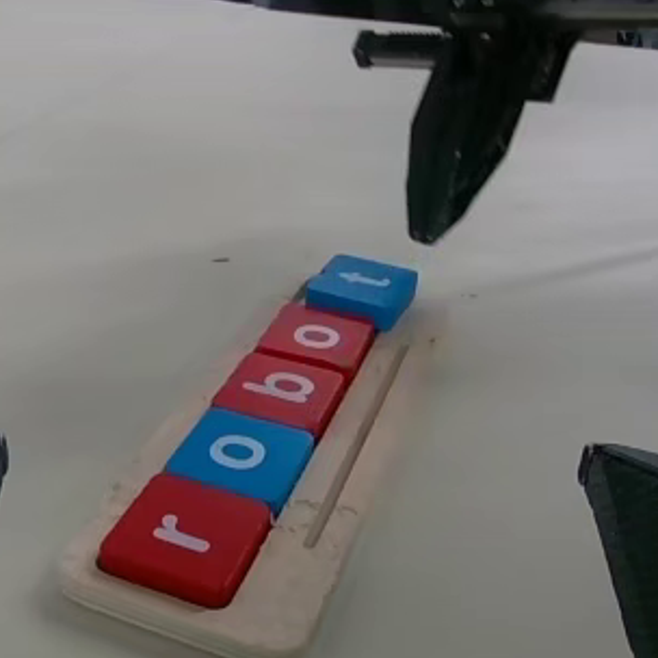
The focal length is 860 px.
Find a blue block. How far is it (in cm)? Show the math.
Position in the image: (247, 455)
Edges: (189, 434), (299, 475)
Span in pixels = sqrt((299 - 189)^2 + (475 - 434)^2) = 117 px
Actual span: about 3.0 cm
Depth = focal length * actual span / span in pixels = 860 * 3.0 / 117 = 22.1 cm
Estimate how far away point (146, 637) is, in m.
0.18
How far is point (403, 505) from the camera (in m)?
0.21
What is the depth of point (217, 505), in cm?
19.3
